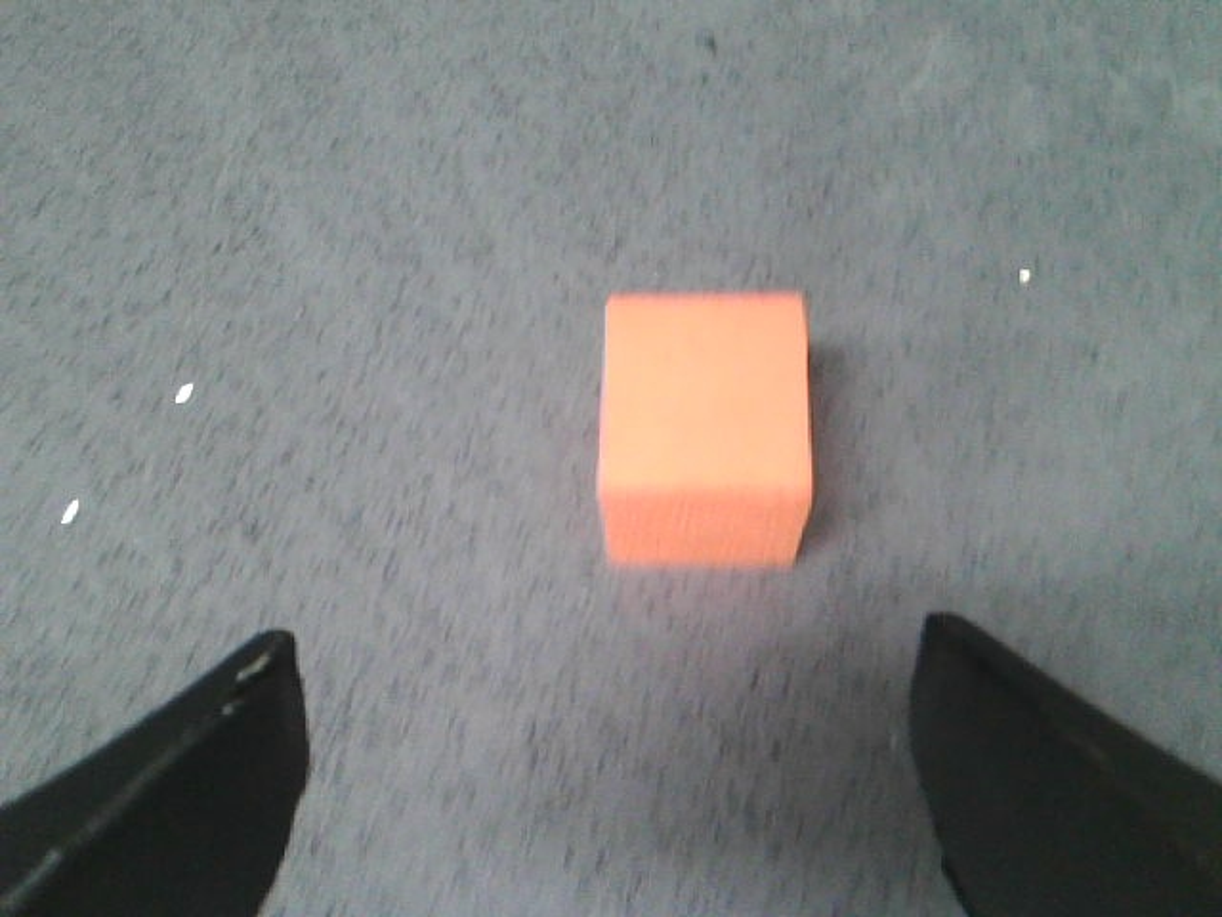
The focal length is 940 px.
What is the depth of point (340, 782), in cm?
28.6
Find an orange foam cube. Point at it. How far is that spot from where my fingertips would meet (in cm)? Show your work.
Where the fingertips would meet: pixel (628, 694), depth: about 11.7 cm
Orange foam cube: pixel (707, 449), depth: about 26.2 cm
Forward = object depth - fingertip depth = 26.2 - 11.7 = 14.5 cm
Right of the fingertips: about 2.6 cm
Down from the fingertips: about -2.8 cm
Straight-line distance = sqrt(forward^2 + right^2 + down^2) = sqrt(14.5^2 + 2.6^2 + (-2.8)^2) = 15.0 cm
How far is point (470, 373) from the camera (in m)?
0.347
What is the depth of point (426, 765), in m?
0.287
